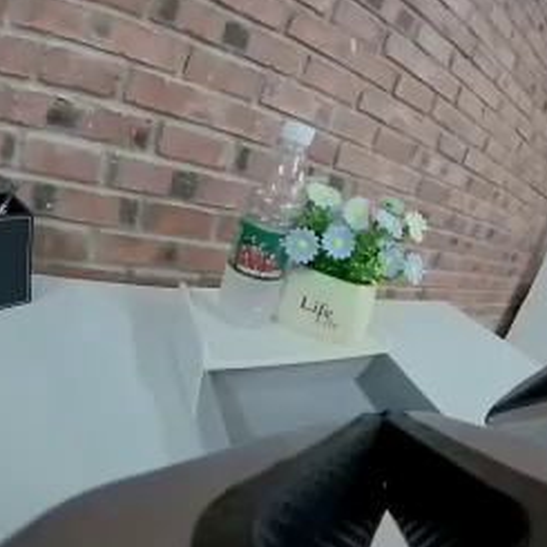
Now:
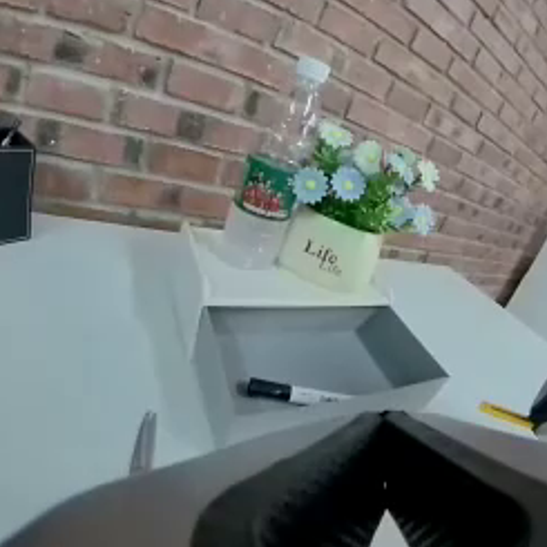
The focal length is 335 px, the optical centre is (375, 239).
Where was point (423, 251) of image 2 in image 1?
[419, 288]
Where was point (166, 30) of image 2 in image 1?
[155, 93]
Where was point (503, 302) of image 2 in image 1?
[502, 332]
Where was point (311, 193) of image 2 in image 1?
[303, 252]
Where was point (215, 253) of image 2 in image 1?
[213, 313]
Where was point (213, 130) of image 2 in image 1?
[205, 188]
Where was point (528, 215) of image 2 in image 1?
[521, 243]
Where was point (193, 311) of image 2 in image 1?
[194, 374]
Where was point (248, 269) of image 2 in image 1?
[246, 327]
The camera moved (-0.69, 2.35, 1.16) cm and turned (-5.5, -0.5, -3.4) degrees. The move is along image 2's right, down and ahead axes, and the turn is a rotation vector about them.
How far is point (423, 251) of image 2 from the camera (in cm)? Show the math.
Match in image 1: (419, 288)
Lens distortion: small
Without the rotation = (419, 288) rotated by (5.5, 0.5, 3.4) degrees = (420, 258)
Shift in y = 258 − 251 = 7 px, too small to triangulate
Depth by eye ≈ 93.6 cm
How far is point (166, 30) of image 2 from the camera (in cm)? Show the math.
Match in image 1: (155, 93)
Lens distortion: too large to triangulate
Depth by eye ≈ 36.6 cm
